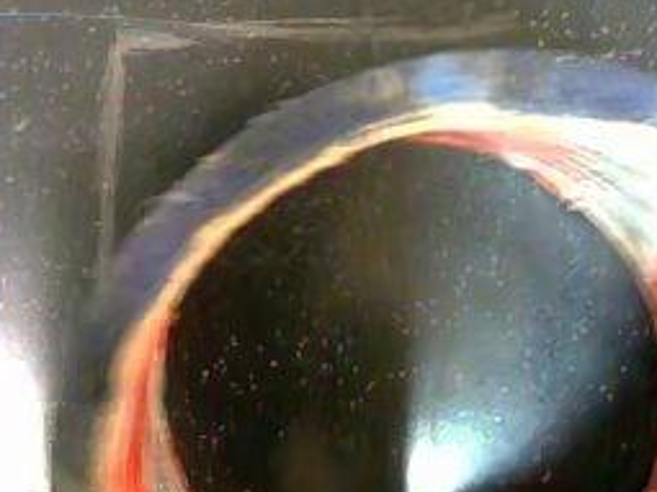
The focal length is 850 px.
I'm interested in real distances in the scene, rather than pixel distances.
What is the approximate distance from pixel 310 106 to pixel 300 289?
6.4cm

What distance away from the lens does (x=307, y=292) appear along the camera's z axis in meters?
0.128

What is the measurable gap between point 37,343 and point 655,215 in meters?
0.088

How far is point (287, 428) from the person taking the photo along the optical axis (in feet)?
0.420

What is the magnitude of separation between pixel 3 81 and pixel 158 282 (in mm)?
74

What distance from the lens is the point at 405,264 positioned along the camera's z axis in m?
0.130

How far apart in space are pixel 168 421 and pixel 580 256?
6.6cm

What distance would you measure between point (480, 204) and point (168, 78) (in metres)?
0.050

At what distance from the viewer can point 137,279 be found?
0.066m

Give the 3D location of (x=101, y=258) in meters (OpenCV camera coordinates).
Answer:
(-0.035, 0.002, 0.127)

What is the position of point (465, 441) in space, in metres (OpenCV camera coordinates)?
(0.020, 0.029, 0.132)

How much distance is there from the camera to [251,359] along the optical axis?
12.7 cm

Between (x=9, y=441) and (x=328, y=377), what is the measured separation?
5.2 centimetres

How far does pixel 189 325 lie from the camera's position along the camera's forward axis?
125 mm

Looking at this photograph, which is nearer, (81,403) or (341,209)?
(81,403)

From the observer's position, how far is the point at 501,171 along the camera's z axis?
0.131 meters

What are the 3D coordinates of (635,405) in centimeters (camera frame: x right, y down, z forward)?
(4.4, 2.4, 13.3)

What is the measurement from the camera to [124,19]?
0.125 meters

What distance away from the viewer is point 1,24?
0.404 feet

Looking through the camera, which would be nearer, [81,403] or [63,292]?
[81,403]
